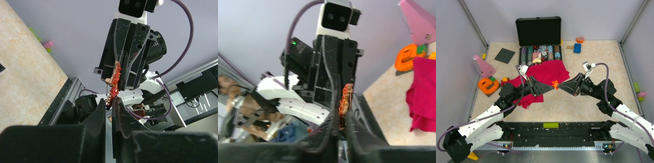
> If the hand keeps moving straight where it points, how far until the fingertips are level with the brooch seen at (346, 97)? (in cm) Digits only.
1.0
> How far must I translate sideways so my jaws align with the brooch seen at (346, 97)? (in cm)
right: 0.4
